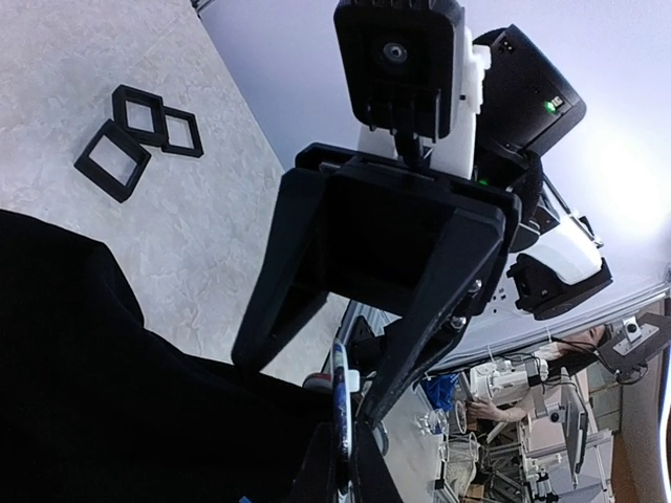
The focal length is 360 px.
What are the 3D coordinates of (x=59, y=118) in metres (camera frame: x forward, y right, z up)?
(0.293, -0.288, 0.135)

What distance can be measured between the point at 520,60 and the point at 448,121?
85 mm

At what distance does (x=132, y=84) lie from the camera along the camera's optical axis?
40.1 cm

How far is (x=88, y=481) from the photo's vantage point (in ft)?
0.539

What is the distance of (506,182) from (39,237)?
14.27 inches

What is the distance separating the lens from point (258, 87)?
69.6cm

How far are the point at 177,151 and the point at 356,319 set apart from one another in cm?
45.5

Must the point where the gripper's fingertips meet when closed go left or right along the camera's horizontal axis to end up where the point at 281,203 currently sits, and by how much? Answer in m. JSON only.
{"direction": "left", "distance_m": 0.020}

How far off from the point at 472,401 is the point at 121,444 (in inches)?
55.11

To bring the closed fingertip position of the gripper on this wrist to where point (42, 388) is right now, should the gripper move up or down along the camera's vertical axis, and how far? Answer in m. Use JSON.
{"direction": "down", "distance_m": 0.044}

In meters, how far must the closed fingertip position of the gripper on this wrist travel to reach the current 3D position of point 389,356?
0.029

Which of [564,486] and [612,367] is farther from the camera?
[564,486]

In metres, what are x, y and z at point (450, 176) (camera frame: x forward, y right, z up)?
(0.150, 0.049, 0.031)

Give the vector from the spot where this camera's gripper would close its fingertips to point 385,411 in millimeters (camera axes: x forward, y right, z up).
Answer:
(14, 15, 2)

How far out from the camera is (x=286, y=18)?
623mm

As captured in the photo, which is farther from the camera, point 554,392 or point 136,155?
point 554,392

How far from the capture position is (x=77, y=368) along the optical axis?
0.698 ft

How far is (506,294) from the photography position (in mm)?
480

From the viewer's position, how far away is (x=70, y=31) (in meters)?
0.317

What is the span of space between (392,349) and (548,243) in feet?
0.953

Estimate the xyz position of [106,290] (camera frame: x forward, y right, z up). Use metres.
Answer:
(0.265, -0.190, -0.036)

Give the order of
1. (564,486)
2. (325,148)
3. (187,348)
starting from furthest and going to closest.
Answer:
(564,486)
(187,348)
(325,148)

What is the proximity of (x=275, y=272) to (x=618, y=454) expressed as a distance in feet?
18.273

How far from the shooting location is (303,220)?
13.0cm

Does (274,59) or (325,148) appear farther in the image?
(274,59)

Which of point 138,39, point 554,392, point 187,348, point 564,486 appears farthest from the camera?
point 564,486

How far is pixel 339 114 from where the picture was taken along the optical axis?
68.6 cm
